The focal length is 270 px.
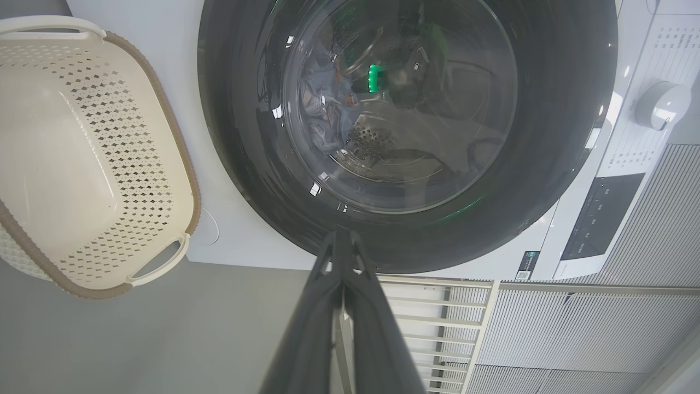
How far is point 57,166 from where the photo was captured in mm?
349

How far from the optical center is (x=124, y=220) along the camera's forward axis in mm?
426

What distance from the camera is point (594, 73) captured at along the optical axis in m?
0.26

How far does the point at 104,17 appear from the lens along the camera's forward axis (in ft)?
1.09

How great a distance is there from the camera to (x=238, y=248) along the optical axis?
509mm

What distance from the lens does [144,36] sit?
340mm

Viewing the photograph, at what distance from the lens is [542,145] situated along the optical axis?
1.003ft

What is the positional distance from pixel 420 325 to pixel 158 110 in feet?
5.13

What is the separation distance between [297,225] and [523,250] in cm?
35.6

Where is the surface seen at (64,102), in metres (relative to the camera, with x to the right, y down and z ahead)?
(-0.400, -0.125, 0.351)

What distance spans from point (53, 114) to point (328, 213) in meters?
0.40

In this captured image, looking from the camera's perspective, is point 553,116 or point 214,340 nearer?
point 553,116

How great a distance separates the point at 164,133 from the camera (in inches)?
15.48

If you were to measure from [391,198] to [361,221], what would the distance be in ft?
0.19

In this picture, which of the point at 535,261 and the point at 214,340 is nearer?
the point at 535,261

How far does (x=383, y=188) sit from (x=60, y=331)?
486mm

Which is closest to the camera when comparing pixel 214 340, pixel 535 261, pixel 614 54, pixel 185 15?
pixel 614 54

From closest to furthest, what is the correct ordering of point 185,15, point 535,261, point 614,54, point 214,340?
point 614,54
point 185,15
point 535,261
point 214,340

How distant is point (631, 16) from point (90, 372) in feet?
2.70

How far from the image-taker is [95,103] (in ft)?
1.21

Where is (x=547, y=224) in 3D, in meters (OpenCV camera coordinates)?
(0.292, 0.049, 0.392)

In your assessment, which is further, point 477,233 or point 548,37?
point 477,233

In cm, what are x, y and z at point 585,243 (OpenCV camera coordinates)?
(36.7, 8.2, 40.8)
